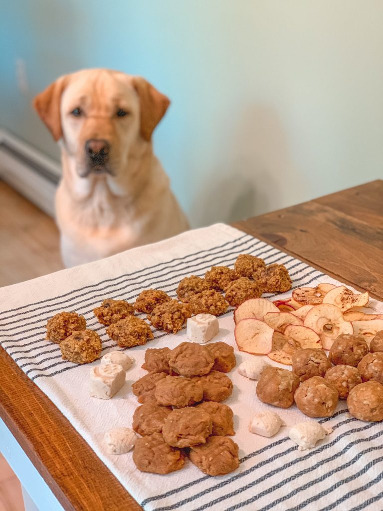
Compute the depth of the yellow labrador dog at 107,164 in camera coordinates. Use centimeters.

167.6

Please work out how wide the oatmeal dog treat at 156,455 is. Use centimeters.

4.5

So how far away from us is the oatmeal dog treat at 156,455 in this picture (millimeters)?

1059

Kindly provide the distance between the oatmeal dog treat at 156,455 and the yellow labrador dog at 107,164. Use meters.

0.746

